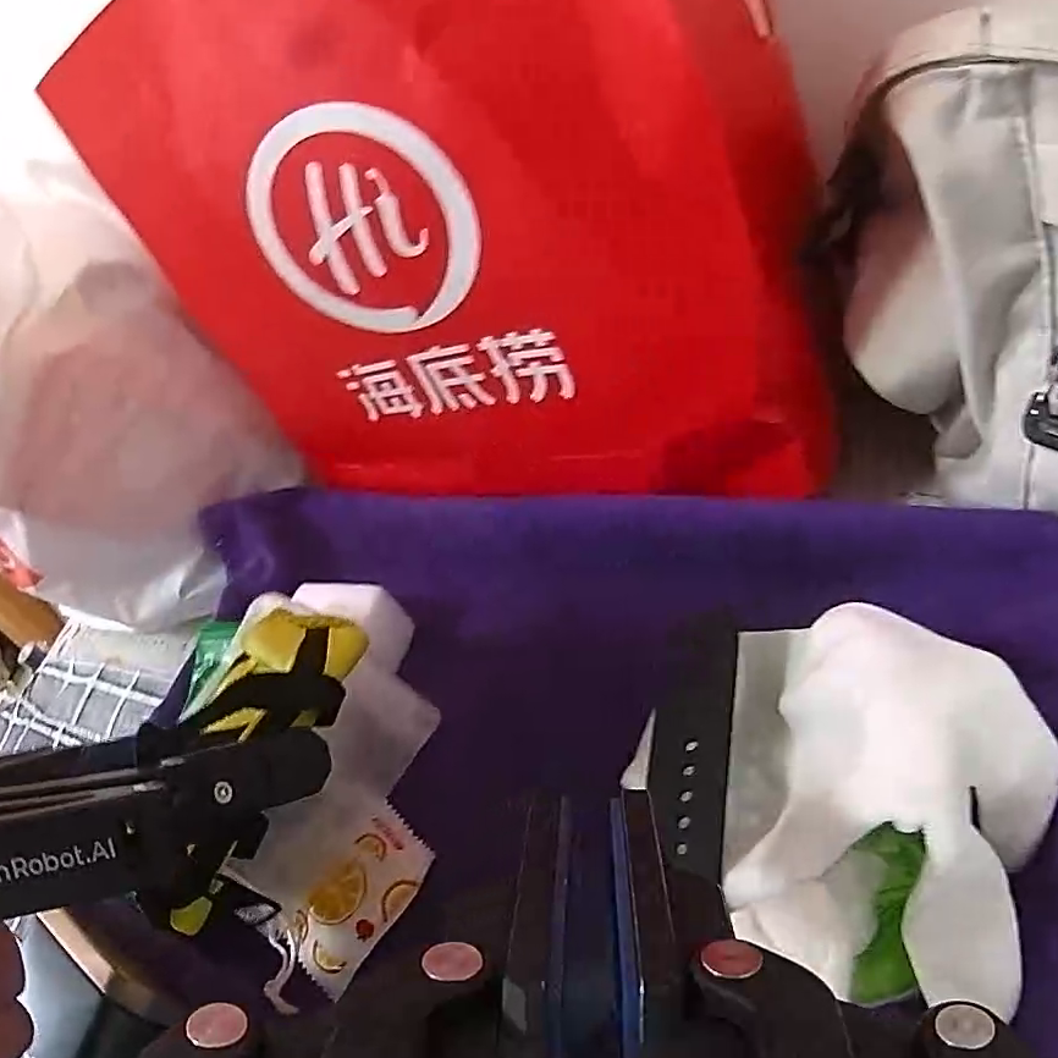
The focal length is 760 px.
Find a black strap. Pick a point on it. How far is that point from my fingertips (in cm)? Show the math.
Where the fingertips would meet: pixel (591, 828), depth ~ 12.9 cm
Black strap: pixel (692, 743), depth ~ 17.6 cm
Ahead = object depth - fingertip depth = 17.6 - 12.9 = 4.7 cm
Right of the fingertips ~ 2.4 cm
Down from the fingertips ~ -0.7 cm
Distance = sqrt(ahead**2 + right**2 + down**2) = sqrt(4.7**2 + 2.4**2 + (-0.7)**2) = 5.3 cm
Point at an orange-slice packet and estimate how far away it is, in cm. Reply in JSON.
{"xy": [361, 888], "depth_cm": 22.8}
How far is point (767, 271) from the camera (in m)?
0.191
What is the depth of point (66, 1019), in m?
0.170
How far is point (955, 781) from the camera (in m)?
0.127
